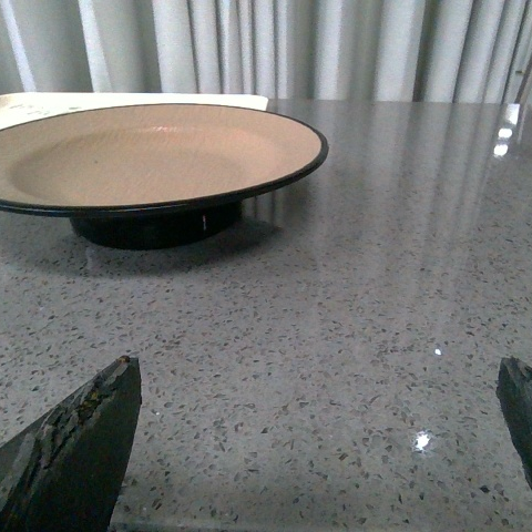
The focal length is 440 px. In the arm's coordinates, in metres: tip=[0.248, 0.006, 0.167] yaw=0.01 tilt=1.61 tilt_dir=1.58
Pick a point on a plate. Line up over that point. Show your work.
Plate: at (135, 162)
Where the gripper would land: (307, 510)
Error right in the image ≈ -0.113 m
Error up in the image ≈ 0.254 m
Image right, in the arm's axes = (cos(yaw), sin(yaw)) = (cos(0.01), sin(0.01)) = (1.000, 0.010)
Image up, in the arm's axes = (-sin(yaw), cos(yaw)) = (-0.010, 1.000)
Move = error right × image right + error up × image up = -0.113 × (1.000, 0.010) + 0.254 × (-0.010, 1.000) = (-0.116, 0.253) m
Target = tip + move = (0.248, 0.006) + (-0.116, 0.253) = (0.132, 0.259) m
Length of the move = √((-0.116)² + 0.253²) = 0.278 m
Lined up already (within 0.02 m)? 0.278 ≥ 0.02, so no
